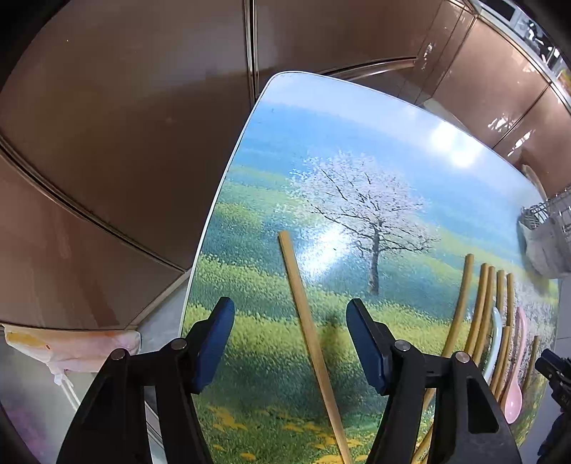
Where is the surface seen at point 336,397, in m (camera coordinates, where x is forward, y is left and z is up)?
(0.121, -0.032, -0.105)

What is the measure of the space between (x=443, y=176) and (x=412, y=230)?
0.293ft

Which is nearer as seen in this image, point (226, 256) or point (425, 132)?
point (226, 256)

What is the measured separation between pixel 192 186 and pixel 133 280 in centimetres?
22.3

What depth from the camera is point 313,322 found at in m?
0.136

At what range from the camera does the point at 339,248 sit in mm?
152

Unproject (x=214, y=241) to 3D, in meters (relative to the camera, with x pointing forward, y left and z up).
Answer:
(0.147, 0.053, 0.001)

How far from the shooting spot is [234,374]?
12.2cm

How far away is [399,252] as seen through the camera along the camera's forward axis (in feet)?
0.509

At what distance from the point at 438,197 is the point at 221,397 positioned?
0.247 meters

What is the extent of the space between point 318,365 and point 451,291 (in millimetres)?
129

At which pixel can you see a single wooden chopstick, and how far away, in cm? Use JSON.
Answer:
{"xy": [307, 328], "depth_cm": 13.3}

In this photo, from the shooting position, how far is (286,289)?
0.141 meters

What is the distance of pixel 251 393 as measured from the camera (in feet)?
0.388

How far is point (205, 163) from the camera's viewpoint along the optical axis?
0.278 m

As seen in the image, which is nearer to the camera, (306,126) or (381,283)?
(381,283)

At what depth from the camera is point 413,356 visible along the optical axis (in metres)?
0.064

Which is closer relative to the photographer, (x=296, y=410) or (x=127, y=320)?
(x=296, y=410)
